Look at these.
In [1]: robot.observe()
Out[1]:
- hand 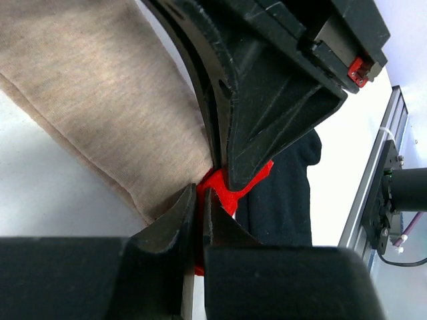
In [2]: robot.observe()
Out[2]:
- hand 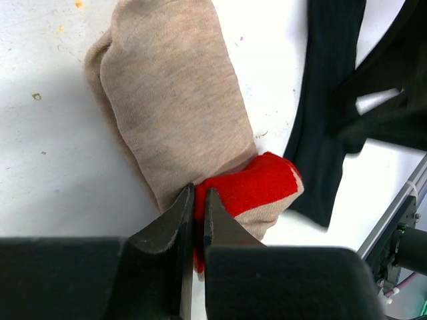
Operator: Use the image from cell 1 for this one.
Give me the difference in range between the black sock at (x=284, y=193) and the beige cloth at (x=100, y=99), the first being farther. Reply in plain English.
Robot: The difference in camera distance, the black sock at (x=284, y=193) minus the beige cloth at (x=100, y=99), is 0.091 metres.
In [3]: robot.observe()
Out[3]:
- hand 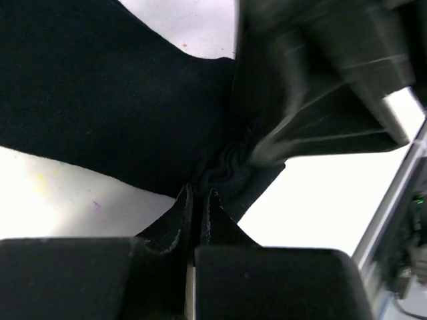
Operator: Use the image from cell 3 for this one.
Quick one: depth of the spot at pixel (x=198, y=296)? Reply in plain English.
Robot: In camera coordinates, the spot at pixel (x=198, y=296) has a depth of 0.029 metres.
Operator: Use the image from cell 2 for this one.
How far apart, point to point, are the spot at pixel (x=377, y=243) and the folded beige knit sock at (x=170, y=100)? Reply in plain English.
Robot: The actual distance between the spot at pixel (x=377, y=243) and the folded beige knit sock at (x=170, y=100) is close to 0.385 metres.
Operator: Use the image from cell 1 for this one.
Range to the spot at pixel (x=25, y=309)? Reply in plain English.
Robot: Measured from the camera, the spot at pixel (x=25, y=309) is 0.028 metres away.
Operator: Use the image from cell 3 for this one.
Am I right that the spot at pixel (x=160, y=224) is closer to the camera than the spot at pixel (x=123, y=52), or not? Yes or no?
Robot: Yes
